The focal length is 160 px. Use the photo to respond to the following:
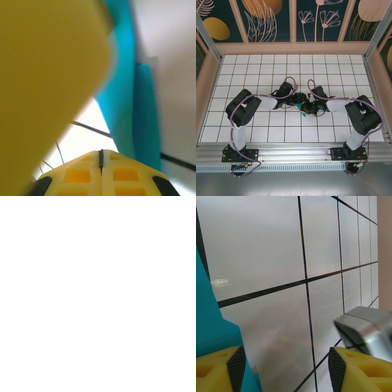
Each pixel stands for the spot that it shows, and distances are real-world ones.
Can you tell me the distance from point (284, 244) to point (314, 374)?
145mm

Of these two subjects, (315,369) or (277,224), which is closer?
(277,224)

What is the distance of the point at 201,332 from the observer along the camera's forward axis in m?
0.081

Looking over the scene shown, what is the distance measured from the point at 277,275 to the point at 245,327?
48 mm

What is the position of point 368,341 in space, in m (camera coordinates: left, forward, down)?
(-0.038, 0.084, 0.024)

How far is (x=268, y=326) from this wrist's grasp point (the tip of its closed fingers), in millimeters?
34

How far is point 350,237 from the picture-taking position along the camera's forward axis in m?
0.274

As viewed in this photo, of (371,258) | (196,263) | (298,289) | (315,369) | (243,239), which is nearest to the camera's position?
(196,263)

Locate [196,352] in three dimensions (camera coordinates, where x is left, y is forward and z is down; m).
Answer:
(0.050, 0.079, 0.030)

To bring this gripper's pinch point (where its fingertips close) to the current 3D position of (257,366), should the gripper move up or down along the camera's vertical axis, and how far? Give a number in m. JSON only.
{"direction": "down", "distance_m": 0.018}

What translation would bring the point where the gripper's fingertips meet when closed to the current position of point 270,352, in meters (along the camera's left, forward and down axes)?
(0.014, 0.031, 0.011)

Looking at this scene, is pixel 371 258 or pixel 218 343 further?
pixel 371 258

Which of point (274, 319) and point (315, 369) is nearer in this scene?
point (274, 319)

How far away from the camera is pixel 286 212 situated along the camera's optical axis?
0.138 meters

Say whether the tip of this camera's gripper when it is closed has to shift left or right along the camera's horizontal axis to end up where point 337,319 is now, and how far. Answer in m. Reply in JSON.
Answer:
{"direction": "right", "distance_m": 0.035}

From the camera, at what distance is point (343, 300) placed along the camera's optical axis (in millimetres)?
255

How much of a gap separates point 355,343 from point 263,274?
0.249 feet

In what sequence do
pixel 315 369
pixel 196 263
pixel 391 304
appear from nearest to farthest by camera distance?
1. pixel 196 263
2. pixel 315 369
3. pixel 391 304

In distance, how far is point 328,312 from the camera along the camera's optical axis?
210mm

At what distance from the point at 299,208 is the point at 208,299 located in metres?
0.121

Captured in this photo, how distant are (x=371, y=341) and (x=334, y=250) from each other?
0.160m

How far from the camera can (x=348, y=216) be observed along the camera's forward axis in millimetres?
267

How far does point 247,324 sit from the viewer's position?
106 mm

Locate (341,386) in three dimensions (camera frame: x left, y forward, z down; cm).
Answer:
(-2.2, 7.7, 4.4)

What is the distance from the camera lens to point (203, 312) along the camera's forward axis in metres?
0.082

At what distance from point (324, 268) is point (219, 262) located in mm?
135

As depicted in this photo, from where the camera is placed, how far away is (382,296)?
1.763 ft
